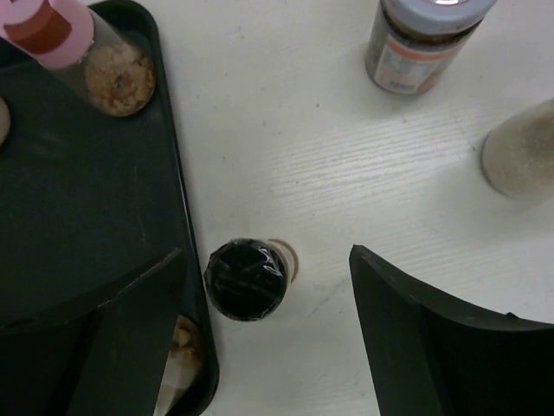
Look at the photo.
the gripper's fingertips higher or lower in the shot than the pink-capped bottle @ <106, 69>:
Lower.
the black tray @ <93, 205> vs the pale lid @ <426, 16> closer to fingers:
The pale lid.
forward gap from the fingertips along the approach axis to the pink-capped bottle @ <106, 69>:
15.2 cm.
